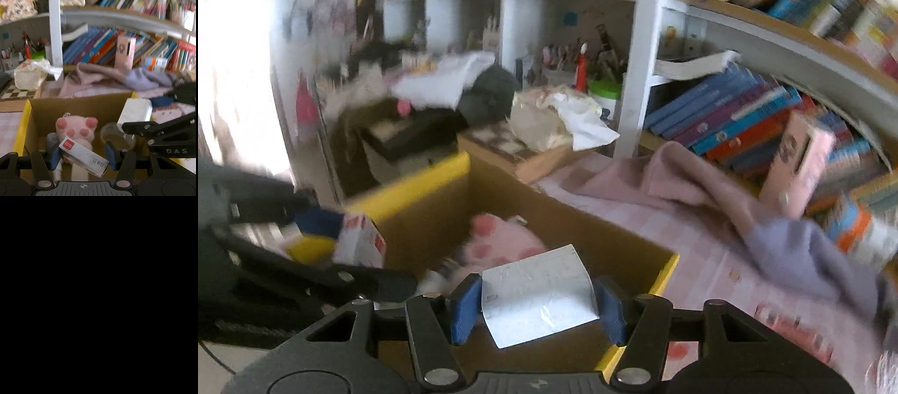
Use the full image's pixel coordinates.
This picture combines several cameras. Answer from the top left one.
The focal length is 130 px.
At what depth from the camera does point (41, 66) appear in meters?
0.376

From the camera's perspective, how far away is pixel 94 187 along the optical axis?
5.4 cm

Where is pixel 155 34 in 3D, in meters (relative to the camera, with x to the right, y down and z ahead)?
(0.340, -0.379, 0.673)

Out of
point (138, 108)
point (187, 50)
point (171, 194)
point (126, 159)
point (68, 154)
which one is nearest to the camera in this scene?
point (171, 194)

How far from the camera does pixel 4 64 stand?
0.611 metres

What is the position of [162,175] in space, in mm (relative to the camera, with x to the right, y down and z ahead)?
(38, 42, 60)

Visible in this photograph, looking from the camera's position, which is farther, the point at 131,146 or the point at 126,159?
the point at 131,146

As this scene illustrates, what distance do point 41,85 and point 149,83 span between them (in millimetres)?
443

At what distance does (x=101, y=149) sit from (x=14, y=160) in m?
0.242

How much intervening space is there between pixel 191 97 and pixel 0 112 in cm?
50.8

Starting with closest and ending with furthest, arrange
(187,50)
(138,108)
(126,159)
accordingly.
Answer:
1. (126,159)
2. (138,108)
3. (187,50)

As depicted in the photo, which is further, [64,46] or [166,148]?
[64,46]

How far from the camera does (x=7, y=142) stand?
27.9cm

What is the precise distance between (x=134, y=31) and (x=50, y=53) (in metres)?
0.421

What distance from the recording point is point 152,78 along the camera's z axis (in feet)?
1.878

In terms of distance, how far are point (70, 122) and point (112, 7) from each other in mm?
549

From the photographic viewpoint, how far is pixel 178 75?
0.701m

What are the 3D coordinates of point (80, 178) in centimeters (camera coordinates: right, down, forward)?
(-2.7, 13.5, 19.5)

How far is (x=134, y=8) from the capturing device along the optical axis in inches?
20.50

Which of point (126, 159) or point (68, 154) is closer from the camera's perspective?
point (126, 159)

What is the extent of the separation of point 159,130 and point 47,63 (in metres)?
0.429

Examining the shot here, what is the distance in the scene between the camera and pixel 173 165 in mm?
70

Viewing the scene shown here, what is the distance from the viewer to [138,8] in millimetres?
521
